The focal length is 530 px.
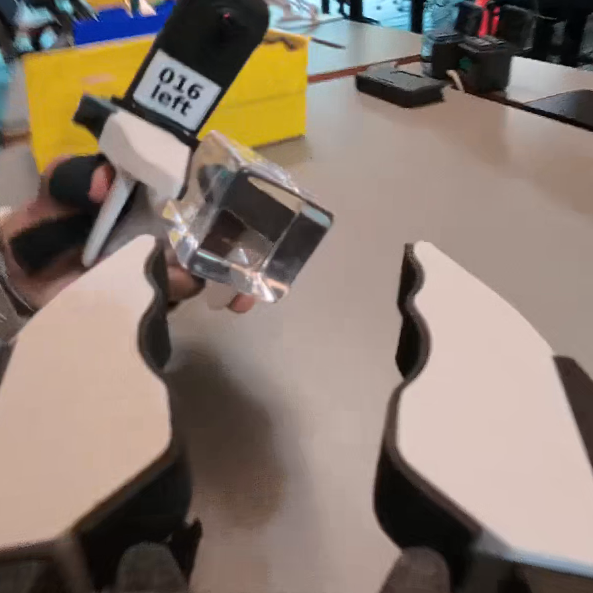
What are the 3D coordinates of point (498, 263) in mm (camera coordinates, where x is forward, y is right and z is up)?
(359, 134, 24)

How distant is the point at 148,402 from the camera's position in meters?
0.081

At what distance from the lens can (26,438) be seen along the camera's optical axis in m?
0.075

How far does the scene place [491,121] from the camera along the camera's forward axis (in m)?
0.589

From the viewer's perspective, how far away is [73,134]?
493mm

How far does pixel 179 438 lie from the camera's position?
0.077m

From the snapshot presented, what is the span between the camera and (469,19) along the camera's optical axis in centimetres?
73.8

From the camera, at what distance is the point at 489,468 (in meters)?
0.074

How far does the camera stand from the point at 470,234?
394mm

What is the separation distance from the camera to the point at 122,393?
0.272 feet
